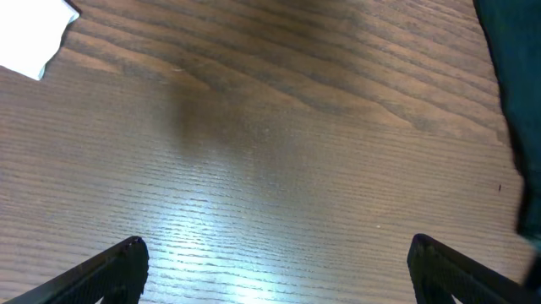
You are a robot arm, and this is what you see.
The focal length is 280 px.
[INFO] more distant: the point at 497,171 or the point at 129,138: the point at 497,171
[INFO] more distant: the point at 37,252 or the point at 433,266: the point at 37,252
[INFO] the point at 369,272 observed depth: 22.5 centimetres
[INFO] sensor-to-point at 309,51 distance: 20.1 centimetres
